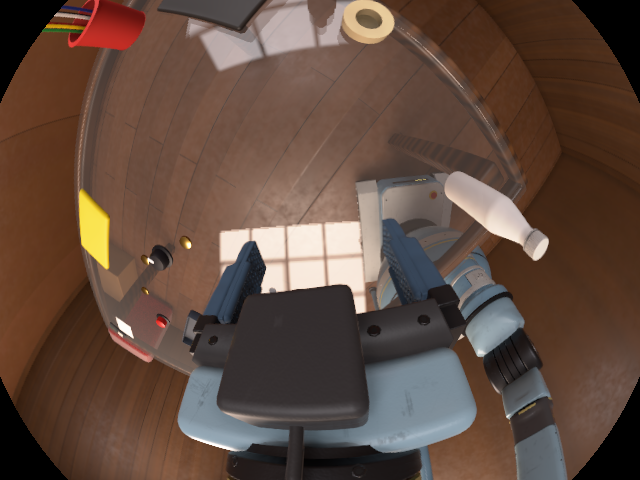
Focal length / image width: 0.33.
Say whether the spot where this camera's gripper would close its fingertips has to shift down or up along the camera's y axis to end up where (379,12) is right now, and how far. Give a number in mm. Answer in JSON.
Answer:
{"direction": "up", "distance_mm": 304}

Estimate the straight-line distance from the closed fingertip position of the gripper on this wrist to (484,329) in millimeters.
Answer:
511

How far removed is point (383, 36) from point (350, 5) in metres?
0.064

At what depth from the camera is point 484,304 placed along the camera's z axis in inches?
15.59

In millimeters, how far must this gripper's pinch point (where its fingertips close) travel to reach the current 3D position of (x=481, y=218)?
224

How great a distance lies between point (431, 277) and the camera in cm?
8.9

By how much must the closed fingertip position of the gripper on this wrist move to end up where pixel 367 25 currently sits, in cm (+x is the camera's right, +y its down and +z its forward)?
(6.5, -30.1, 1.7)

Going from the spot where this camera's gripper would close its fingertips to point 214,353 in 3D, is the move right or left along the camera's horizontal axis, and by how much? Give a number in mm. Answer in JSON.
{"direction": "left", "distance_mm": 40}

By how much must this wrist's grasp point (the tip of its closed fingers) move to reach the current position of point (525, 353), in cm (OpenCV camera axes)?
(44.7, 24.3, 8.9)

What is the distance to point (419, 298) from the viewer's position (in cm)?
8.5

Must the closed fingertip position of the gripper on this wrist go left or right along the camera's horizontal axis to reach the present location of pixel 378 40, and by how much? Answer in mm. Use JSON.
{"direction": "right", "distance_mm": 78}

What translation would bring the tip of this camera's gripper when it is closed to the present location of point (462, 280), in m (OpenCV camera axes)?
(0.419, 0.115, 0.352)

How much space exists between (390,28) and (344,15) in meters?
0.062

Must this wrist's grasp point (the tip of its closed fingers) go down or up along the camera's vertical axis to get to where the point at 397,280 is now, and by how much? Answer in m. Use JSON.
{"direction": "down", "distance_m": 0.021}

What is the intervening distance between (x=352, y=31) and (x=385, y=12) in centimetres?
6.1

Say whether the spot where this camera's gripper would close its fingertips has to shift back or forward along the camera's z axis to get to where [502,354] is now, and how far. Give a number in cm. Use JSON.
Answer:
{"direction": "forward", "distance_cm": 14.3}

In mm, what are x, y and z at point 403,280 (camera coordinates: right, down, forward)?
(47, 23, 110)

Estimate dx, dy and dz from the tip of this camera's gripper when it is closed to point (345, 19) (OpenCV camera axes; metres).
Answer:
(0.032, -0.285, 0.001)

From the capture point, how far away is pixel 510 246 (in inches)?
46.77

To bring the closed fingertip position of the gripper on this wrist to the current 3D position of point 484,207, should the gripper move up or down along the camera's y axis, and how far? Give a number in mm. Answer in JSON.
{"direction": "up", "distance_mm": 46}
